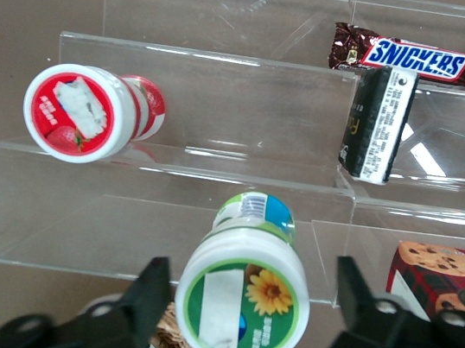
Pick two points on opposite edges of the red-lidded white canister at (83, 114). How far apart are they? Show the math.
Real size ≈ 8.6 cm
Endpoints: (23, 104), (159, 127)
Size in pixels = √((159 − 23)² + (127 − 104)²) = 138 px
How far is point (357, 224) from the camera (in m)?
0.215
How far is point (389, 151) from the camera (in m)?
0.212
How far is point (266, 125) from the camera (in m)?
0.351
